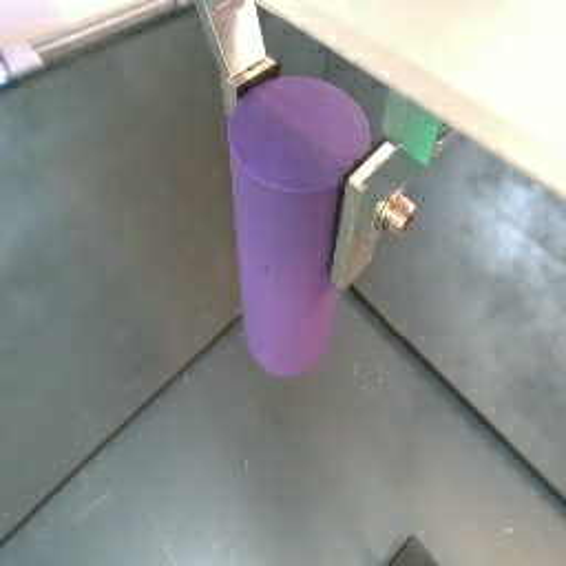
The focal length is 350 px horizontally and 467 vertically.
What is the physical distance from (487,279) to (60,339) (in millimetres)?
367

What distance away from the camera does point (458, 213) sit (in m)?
0.328

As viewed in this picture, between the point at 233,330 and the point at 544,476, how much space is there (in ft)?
0.953

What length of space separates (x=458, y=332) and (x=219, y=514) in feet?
0.805

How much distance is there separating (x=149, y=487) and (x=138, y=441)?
1.28 inches

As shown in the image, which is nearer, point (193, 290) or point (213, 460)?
point (213, 460)

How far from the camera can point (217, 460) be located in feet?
0.970

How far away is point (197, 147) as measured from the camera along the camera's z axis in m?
0.320

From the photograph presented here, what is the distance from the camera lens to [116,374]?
293mm

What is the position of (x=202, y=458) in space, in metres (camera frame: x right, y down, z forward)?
(-0.063, 0.111, 0.296)

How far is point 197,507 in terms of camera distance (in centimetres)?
27.8

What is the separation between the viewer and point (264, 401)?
0.321 metres

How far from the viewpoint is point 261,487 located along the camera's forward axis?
0.287 meters

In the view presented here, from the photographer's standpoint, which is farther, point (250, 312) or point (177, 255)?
point (177, 255)

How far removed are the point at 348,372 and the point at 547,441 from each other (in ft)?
0.555

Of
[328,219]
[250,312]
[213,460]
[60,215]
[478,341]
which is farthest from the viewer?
[478,341]

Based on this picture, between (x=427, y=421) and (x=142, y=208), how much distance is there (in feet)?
0.963

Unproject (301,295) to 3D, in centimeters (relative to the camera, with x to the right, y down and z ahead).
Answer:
(1.1, 0.3, 15.5)

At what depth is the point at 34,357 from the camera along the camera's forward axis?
26.1 centimetres

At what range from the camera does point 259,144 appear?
0.130 meters

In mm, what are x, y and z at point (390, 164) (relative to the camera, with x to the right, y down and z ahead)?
(38, -30, 116)

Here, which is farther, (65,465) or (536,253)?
(536,253)

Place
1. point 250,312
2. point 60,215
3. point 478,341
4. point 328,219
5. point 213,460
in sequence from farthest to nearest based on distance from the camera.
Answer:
point 478,341
point 213,460
point 60,215
point 250,312
point 328,219
